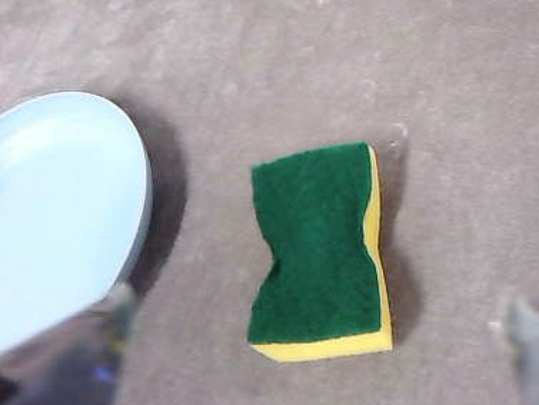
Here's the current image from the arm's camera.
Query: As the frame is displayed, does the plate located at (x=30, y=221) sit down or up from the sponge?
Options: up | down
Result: up
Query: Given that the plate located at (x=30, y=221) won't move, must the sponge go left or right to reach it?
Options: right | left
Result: left
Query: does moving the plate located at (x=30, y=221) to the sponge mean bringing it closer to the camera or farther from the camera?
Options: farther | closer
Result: closer
